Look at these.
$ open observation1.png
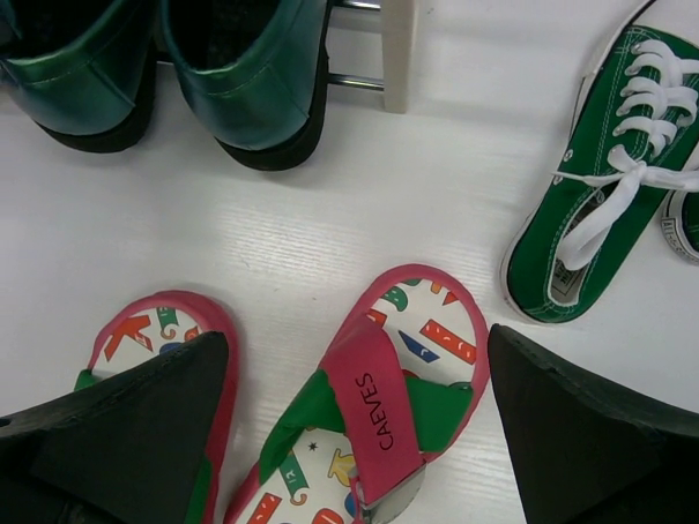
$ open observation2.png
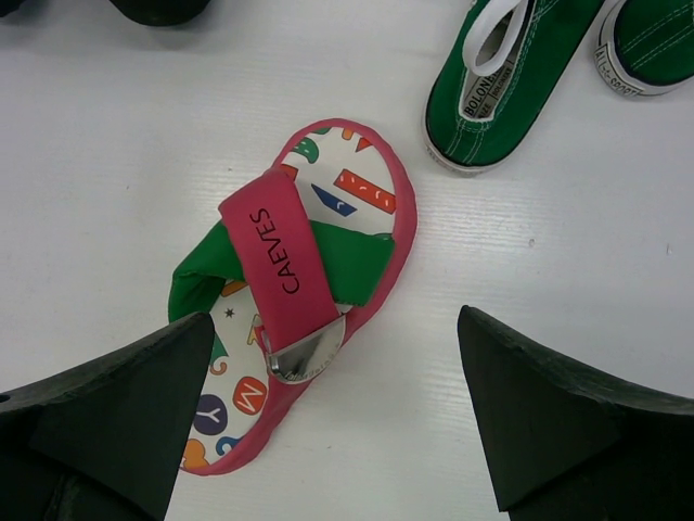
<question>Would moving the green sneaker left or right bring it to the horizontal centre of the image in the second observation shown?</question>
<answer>left</answer>
